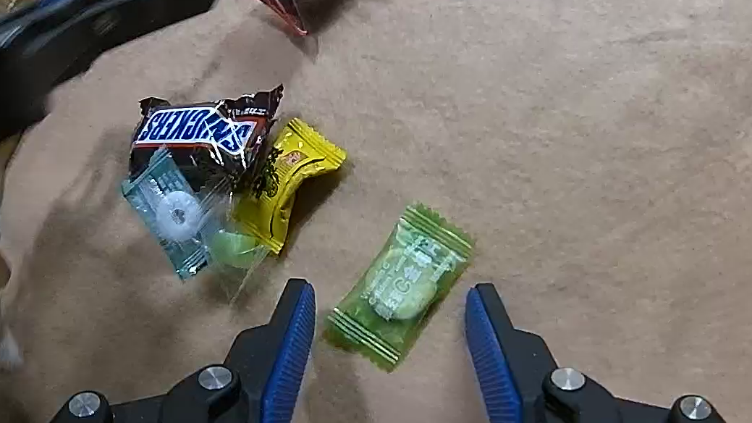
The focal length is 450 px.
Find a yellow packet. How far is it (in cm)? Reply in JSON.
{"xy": [302, 153], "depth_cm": 15.1}
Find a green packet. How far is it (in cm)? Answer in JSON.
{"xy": [423, 258], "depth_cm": 13.1}
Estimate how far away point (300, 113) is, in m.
0.166
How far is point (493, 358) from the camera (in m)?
0.086
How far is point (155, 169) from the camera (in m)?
0.153
